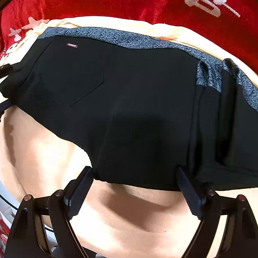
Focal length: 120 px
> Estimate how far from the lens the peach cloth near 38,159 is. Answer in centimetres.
12.6 centimetres
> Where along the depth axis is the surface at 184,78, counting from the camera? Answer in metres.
0.140 metres
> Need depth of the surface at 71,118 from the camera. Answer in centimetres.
13.4 centimetres
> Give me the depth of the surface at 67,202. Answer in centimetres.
6.2 centimetres
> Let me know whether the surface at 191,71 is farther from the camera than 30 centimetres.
nope
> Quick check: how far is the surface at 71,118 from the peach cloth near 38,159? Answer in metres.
0.075 metres
